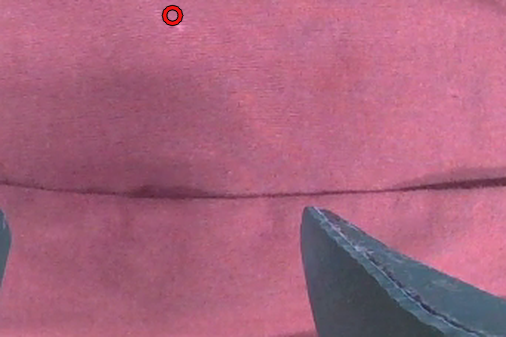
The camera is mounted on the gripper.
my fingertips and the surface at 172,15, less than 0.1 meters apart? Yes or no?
yes

